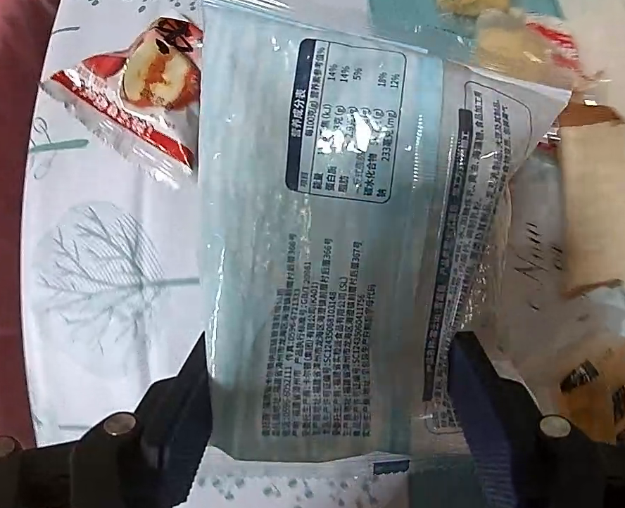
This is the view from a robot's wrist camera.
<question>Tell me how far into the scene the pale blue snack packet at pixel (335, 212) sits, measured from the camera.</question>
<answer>In camera coordinates, the pale blue snack packet at pixel (335, 212) has a depth of 0.101 m.</answer>
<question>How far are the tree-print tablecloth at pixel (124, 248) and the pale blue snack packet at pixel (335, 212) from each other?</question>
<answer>The segment joining the tree-print tablecloth at pixel (124, 248) and the pale blue snack packet at pixel (335, 212) has a length of 0.173 m.</answer>
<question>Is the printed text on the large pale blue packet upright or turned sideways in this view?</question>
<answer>Turned sideways</answer>
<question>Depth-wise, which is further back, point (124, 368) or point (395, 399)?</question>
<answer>Of point (124, 368) and point (395, 399), the one farther from the camera is point (124, 368).</answer>
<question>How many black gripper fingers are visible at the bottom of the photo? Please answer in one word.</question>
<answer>Two</answer>
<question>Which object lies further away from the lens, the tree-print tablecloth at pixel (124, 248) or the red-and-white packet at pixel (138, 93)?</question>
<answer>In this photo, of the tree-print tablecloth at pixel (124, 248) and the red-and-white packet at pixel (138, 93), the more distant one is the tree-print tablecloth.</answer>
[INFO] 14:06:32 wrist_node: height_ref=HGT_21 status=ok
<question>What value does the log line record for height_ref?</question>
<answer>The log line records height_ref as HGT_21.</answer>
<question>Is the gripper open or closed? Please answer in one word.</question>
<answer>Open</answer>
